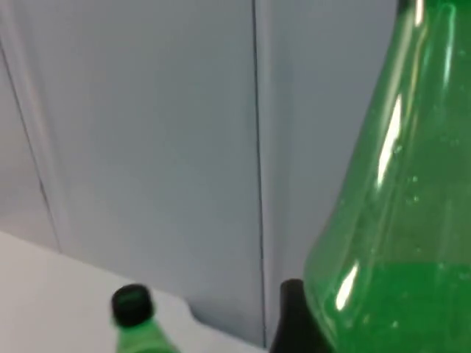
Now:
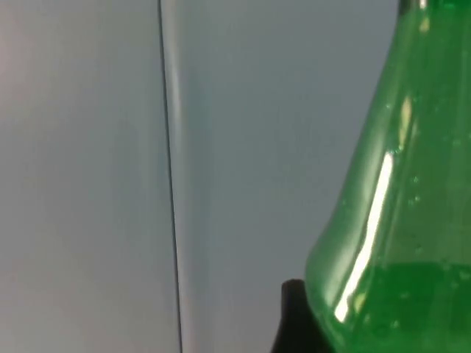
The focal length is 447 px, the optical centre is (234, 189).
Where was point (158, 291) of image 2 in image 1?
[253, 216]
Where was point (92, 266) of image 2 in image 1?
[198, 191]
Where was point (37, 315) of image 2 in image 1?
[153, 220]
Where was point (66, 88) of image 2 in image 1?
[170, 46]
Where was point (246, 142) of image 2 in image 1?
[336, 114]
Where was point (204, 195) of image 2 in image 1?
[296, 151]
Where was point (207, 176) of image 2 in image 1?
[299, 137]
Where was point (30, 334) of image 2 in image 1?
[147, 232]
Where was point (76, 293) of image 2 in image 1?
[185, 208]
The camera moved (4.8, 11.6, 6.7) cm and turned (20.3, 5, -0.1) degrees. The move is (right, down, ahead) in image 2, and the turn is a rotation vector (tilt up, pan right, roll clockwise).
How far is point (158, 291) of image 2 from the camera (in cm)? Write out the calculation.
In image 1: (253, 216)
Lens distortion: small
With the camera's turn undone = (253, 216) rotated by (-20.3, -5, 0.1) degrees = (213, 386)
Parallax in y = 386 − 291 = 95 px
Pixels from centre = 386 − 189 = 197 px
Depth = (focal length × move down − pixels from centre × move ahead) ÷ parallax = (447 × 11.6 − 197 × 6.7) ÷ 95 = (5185.2 − 1319.9) ÷ 95 = 3865.3 ÷ 95 = 40.7 cm
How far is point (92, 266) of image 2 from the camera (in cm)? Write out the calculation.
In image 1: (198, 191)
Lens distortion: small
With the camera's turn undone = (198, 191) rotated by (-20.3, -5, 0.1) degrees = (154, 358)
Parallax in y = 358 − 266 = 92 px
Pixels from centre = 358 − 189 = 169 px
Depth = (focal length × move down − pixels from centre × move ahead) ÷ parallax = (447 × 11.6 − 169 × 6.7) ÷ 92 = (5185.2 − 1132.3) ÷ 92 = 4052.9 ÷ 92 = 44.1 cm
